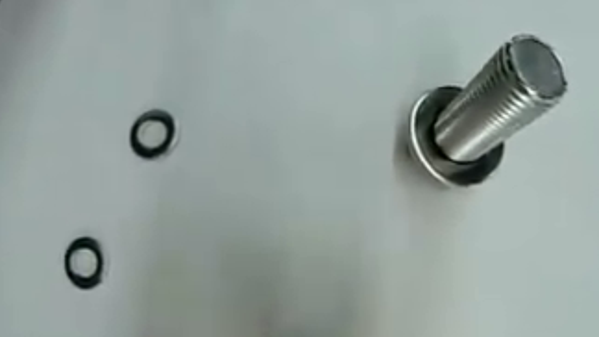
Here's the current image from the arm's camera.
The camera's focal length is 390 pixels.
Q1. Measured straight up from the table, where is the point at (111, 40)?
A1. about 0.0 inches

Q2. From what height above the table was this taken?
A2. about 5.2 inches

